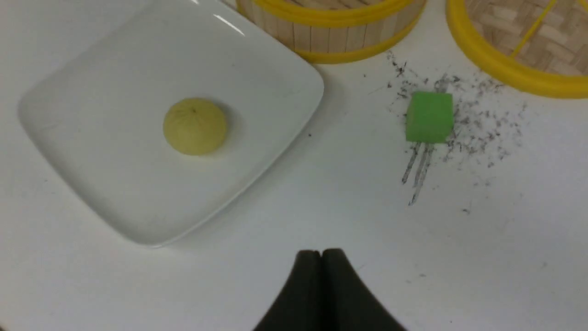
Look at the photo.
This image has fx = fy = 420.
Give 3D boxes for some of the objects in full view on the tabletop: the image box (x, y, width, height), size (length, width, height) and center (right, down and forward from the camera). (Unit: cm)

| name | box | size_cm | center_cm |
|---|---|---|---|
| green block | [406, 92, 48, 51] | [3.8, 3.5, 3.5] | [12.3, -4.2, 38.8] |

